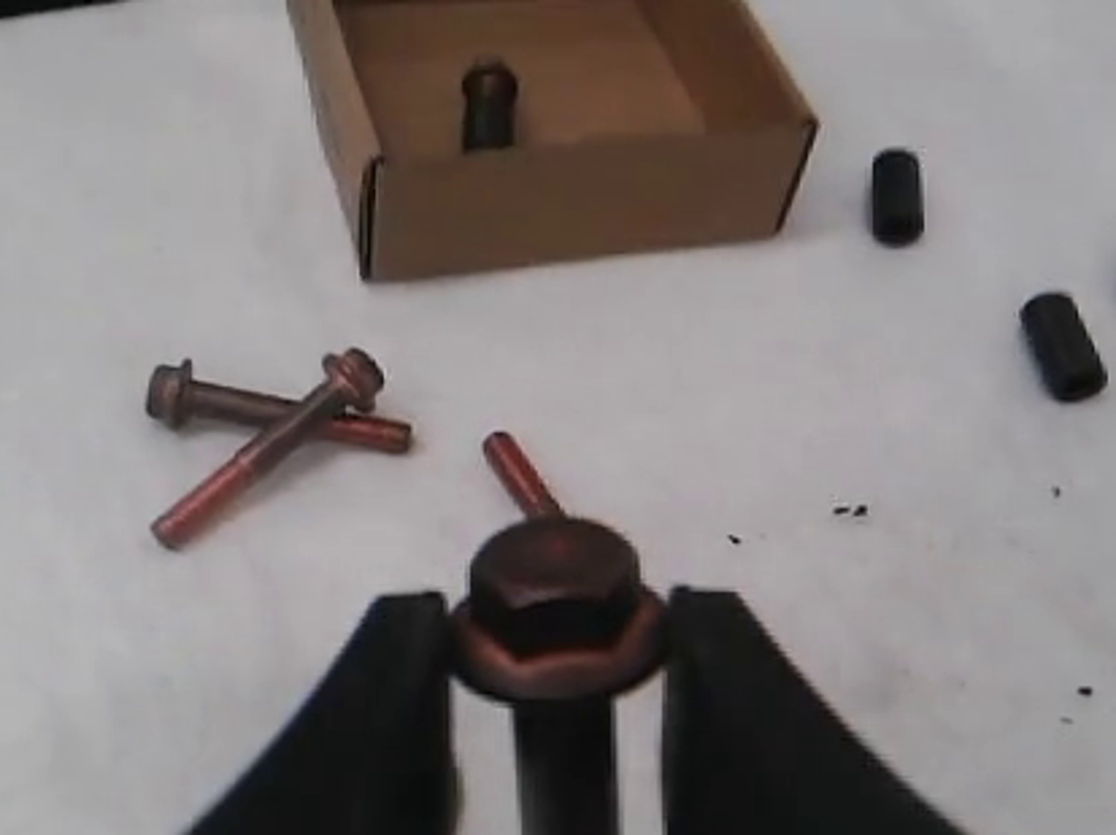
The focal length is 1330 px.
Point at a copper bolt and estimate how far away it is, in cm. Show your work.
Position in the image: (355, 376)
Endpoints: (177, 547), (371, 359)
Apparent size = √((371 − 177)² + (547 − 359)²) = 270 px
Actual size ≈ 7.1 cm
Depth = focal length × actual size / apparent size = 1330 × 7.1 / 270 = 35.0 cm
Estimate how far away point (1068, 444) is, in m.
0.415
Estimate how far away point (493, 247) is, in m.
0.422
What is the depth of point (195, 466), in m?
0.365
